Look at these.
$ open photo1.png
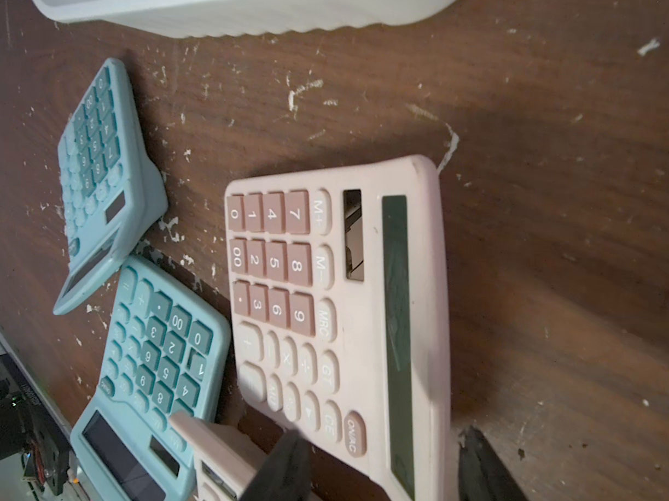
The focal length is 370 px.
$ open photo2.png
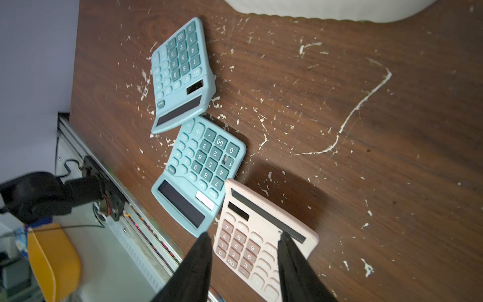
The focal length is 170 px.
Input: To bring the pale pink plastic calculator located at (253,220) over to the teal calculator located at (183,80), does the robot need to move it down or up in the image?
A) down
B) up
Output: B) up
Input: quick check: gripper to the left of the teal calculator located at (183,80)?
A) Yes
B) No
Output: B) No
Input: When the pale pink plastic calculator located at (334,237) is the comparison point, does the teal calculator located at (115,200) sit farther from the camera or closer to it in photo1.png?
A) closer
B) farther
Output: B) farther
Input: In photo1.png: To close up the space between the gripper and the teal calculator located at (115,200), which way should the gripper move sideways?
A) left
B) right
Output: A) left
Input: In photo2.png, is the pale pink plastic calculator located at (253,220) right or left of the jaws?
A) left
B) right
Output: B) right
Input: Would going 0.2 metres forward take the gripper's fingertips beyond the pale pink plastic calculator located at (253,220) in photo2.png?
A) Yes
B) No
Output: A) Yes
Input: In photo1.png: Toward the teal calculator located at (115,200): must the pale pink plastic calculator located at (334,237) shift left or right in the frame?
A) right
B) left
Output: B) left
